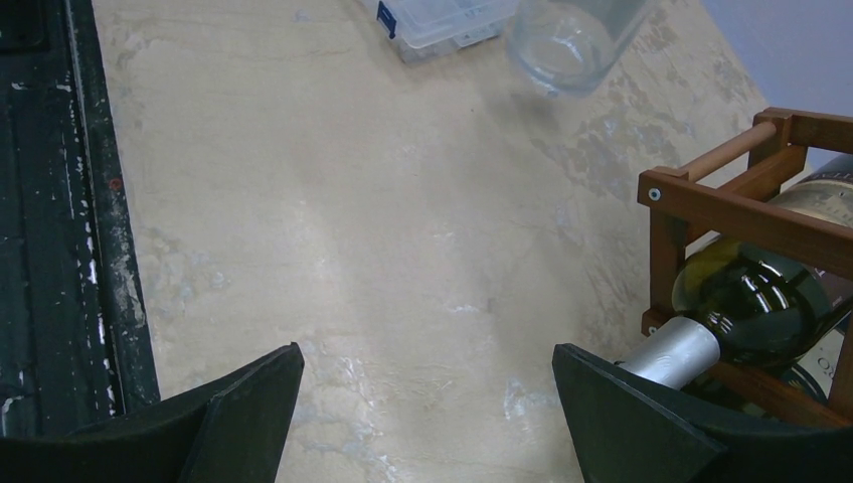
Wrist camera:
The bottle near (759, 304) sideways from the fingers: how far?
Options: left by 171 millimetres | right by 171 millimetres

right by 171 millimetres

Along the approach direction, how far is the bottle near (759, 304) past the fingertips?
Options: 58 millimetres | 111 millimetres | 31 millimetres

58 millimetres

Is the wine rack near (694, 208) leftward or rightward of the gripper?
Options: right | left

right

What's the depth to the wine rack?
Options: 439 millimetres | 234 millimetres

234 millimetres

